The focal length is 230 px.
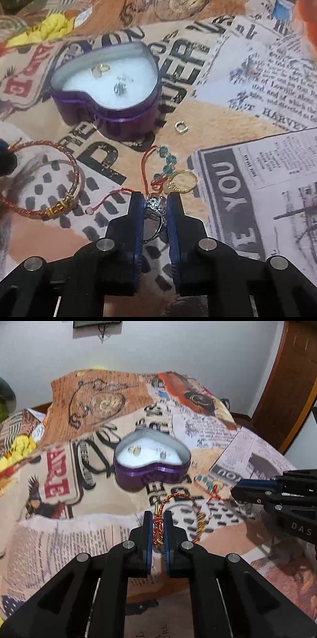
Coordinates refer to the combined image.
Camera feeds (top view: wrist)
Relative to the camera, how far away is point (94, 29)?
0.479m

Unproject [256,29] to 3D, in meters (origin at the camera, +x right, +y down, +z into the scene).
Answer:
(0.153, -0.194, 0.294)

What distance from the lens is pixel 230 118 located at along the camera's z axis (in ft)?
0.638

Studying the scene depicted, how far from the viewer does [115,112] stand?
161mm

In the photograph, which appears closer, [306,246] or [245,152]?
[306,246]

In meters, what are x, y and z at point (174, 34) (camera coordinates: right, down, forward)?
(0.021, -0.155, 0.261)

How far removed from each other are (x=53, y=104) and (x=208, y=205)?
0.189 metres

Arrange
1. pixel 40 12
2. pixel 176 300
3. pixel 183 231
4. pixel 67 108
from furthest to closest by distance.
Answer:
pixel 40 12 → pixel 67 108 → pixel 176 300 → pixel 183 231

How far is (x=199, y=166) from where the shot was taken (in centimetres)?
17.2

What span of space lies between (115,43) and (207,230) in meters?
0.265

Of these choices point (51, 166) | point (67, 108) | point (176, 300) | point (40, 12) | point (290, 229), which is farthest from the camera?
point (40, 12)

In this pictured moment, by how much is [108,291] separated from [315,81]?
0.273m

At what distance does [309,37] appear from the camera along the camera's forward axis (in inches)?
15.10

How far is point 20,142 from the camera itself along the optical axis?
0.624 ft

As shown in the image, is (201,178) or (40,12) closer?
(201,178)

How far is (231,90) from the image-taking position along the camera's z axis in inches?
8.42

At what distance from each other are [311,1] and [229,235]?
2.179 feet

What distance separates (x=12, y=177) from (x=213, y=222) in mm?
154

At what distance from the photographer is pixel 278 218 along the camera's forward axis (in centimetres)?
14.1

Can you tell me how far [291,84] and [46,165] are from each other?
0.806ft

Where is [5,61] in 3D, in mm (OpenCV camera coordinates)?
(-236, -146, 278)

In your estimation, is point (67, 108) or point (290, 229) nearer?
point (290, 229)

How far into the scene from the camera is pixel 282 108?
19.7 centimetres
